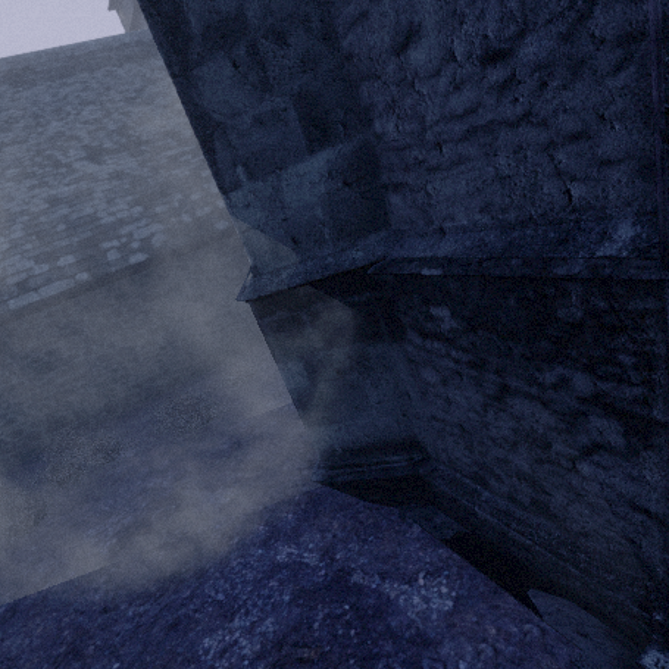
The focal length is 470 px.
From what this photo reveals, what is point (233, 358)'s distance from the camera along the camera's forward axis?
1179 centimetres

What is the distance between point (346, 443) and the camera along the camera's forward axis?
4.68m

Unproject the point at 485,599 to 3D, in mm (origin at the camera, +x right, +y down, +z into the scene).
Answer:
(1150, 2012, 3355)

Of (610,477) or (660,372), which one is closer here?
(660,372)

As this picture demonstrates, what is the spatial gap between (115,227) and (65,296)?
2.06m

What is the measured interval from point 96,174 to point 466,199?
455 inches

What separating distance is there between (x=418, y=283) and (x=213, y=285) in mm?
8808

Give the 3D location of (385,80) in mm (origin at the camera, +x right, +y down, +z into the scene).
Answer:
(331, -1586, 3141)

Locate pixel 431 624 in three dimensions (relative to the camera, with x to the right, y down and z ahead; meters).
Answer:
(0.73, 2.18, 3.31)

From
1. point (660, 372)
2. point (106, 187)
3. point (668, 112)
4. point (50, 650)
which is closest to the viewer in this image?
point (668, 112)

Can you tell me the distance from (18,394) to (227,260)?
17.2 ft

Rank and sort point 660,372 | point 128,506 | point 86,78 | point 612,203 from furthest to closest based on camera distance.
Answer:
point 86,78 → point 128,506 → point 612,203 → point 660,372

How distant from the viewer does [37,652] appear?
446 cm

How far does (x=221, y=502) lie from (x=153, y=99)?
12.6 metres

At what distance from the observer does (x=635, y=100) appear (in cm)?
196

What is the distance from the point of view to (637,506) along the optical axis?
2.42 m

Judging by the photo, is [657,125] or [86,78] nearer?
[657,125]

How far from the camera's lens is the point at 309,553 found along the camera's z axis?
4457 millimetres

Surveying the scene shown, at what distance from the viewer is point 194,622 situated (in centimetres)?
412

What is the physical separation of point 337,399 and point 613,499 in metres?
2.50

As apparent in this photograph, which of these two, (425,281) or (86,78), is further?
(86,78)

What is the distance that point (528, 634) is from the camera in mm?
2999

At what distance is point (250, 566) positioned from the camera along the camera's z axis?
4.56 meters
